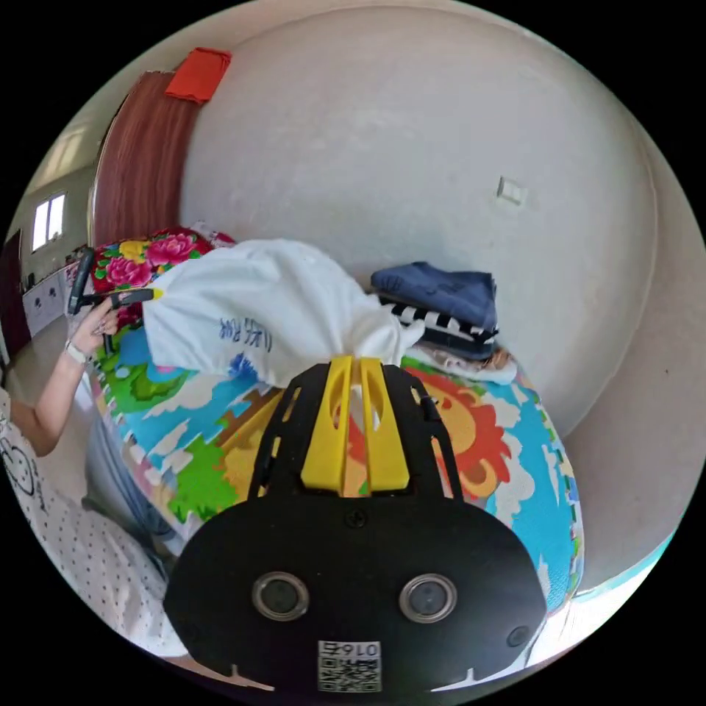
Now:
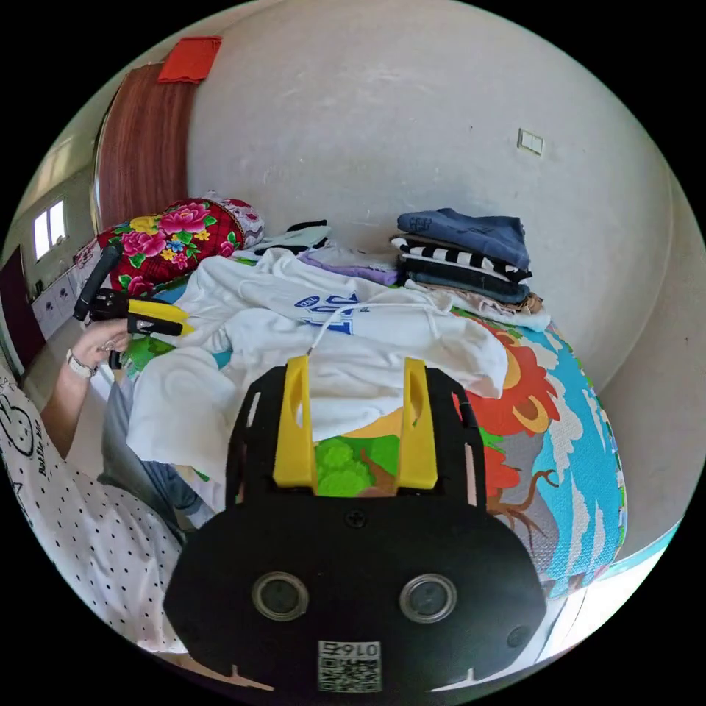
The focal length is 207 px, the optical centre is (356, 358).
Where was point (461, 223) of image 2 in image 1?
[433, 280]
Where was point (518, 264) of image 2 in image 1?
[484, 325]
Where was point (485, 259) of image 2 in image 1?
[452, 320]
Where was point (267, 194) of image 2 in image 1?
[253, 233]
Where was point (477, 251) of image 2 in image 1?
[444, 312]
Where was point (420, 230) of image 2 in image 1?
[391, 289]
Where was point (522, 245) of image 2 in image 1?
[491, 303]
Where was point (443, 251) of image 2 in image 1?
[412, 310]
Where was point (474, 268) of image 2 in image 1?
[440, 328]
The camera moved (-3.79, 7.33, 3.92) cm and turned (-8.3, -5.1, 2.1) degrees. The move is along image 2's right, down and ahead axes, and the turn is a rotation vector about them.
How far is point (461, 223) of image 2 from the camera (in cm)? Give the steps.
Same point in image 1: (433, 280)
Lens distortion: too large to triangulate
Depth ≈ 56.1 cm
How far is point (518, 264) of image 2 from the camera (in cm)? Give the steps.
Same point in image 1: (484, 325)
Lens distortion: too large to triangulate
Depth ≈ 40.7 cm
